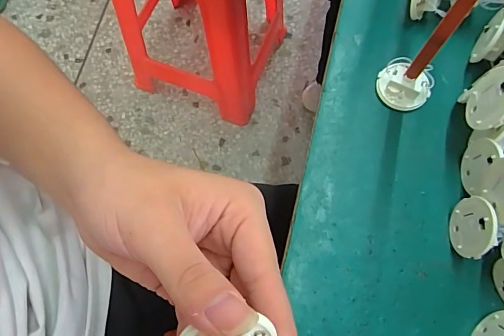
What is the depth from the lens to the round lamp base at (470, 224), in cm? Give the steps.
Edge pixels: (474, 196), (474, 259)
Physical size across the view ≈ 4.1 cm
Size in the image = 259 − 196 = 63 px
Focal length ≈ 370 px
Distance from the camera = focal length × physical size ÷ size in the image = 370 × 4.1 ÷ 63 = 24.1 cm
